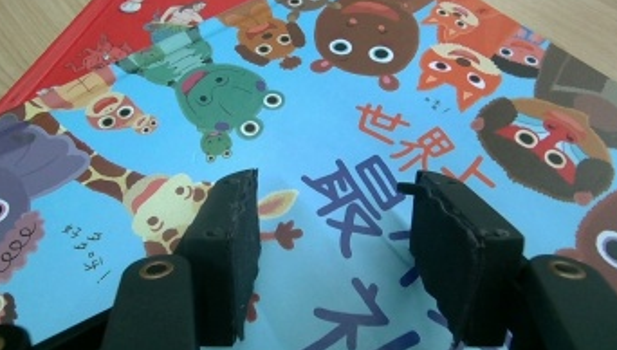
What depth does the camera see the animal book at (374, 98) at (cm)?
About 14.0 cm.
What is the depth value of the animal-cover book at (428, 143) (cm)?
The camera is 13.0 cm from the animal-cover book at (428, 143).
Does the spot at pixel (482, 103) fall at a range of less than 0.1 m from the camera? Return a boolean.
false
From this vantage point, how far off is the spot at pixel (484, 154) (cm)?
Maybe 12.8 cm.
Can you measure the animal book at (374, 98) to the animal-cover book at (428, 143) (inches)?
The distance is about 1.0 in.
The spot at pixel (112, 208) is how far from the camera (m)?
Roughly 0.114 m from the viewpoint.
